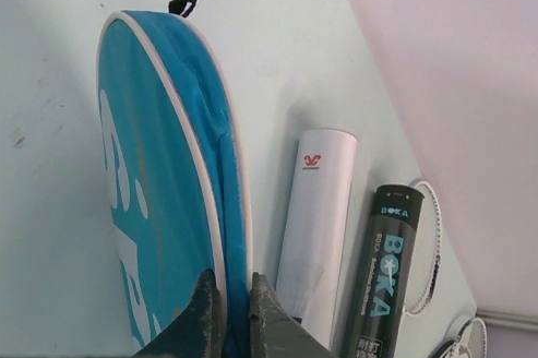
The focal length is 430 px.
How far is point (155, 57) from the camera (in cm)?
13.8
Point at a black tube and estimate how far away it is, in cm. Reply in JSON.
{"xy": [390, 236], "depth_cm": 57.8}
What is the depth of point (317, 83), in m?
0.524
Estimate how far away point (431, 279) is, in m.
0.789
